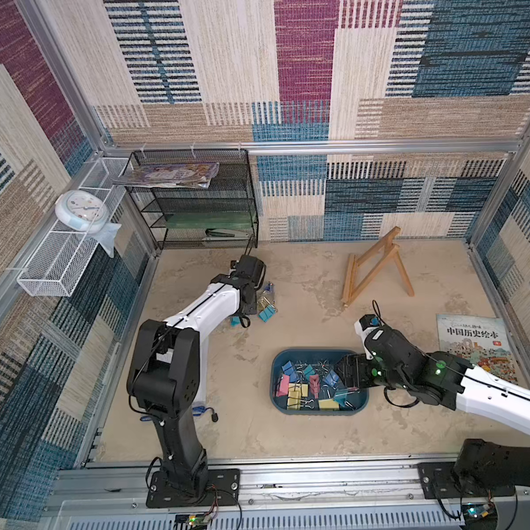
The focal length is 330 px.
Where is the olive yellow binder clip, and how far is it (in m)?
(325, 404), 0.849 m
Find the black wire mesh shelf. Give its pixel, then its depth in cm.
(188, 201), 112.3 cm
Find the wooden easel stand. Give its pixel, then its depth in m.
(359, 272), 1.094 m
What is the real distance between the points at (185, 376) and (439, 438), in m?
0.65
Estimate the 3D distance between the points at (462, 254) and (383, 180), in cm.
40.6
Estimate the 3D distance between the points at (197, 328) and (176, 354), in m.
0.05
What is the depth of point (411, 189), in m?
1.11
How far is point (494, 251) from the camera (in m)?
1.15
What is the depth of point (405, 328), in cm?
100.2
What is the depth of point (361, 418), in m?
0.84
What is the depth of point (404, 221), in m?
1.21
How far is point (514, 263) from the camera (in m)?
1.05
